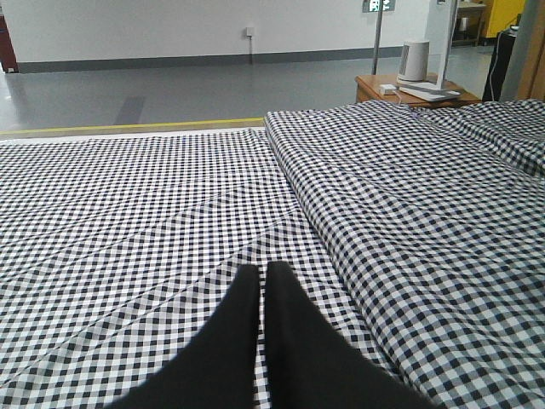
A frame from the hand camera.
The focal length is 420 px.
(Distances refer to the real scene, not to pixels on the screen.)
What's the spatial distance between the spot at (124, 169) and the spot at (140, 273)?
49.4 cm.
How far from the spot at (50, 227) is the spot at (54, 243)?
7.1 cm.
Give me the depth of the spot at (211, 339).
7.9 cm.
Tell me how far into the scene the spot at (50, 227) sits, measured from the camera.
96.0 cm.
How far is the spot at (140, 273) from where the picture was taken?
80.9 cm.
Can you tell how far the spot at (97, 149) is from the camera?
136.6 cm.
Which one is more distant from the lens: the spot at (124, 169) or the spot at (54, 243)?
The spot at (124, 169).
